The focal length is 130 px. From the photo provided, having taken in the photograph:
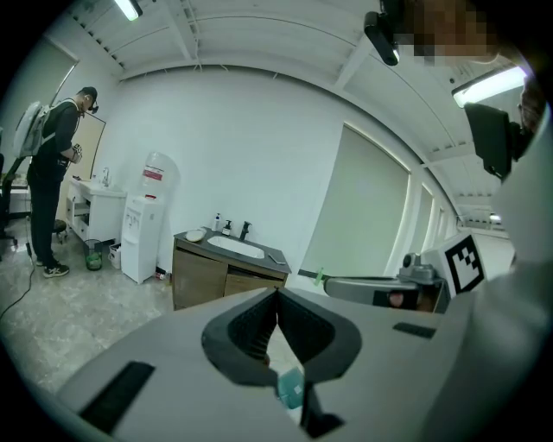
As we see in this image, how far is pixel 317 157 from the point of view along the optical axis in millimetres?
1284

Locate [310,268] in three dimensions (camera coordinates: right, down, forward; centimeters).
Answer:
(44.7, 57.8, 154.7)

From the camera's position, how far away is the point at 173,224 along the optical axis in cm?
120.2

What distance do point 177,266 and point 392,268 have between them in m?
2.689

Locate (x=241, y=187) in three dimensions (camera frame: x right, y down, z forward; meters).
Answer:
(-0.329, -0.348, 1.238)

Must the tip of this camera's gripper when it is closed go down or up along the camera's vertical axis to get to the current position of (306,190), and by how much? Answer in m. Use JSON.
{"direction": "up", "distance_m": 0.390}

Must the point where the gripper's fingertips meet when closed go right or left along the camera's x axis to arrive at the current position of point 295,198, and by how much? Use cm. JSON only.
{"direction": "right", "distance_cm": 20.6}

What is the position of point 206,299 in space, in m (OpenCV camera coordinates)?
(-0.491, 0.560, 0.800)

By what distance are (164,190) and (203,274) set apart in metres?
1.018

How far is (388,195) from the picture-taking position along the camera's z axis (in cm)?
156.2

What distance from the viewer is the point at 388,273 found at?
5.284 feet

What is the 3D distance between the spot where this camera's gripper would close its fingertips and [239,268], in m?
0.775

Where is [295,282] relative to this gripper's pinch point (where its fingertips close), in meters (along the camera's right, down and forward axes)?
(0.219, 0.621, 1.267)

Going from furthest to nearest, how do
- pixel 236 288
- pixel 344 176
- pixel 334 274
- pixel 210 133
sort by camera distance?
pixel 334 274, pixel 344 176, pixel 210 133, pixel 236 288

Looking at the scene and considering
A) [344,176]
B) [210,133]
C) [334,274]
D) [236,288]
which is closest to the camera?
[236,288]

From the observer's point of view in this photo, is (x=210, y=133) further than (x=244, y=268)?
Yes

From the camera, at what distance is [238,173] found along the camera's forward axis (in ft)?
4.019

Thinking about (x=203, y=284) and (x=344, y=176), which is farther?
(x=344, y=176)

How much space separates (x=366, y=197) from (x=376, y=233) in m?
0.550

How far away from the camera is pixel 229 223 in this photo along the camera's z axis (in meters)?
1.210

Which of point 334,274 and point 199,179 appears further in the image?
point 334,274

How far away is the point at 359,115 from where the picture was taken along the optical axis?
128.9 cm

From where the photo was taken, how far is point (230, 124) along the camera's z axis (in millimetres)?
1171

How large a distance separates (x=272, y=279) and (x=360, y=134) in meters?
2.125

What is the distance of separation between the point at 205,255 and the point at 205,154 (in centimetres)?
104.4

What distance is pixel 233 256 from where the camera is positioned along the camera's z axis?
0.800m

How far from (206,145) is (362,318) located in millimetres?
1611
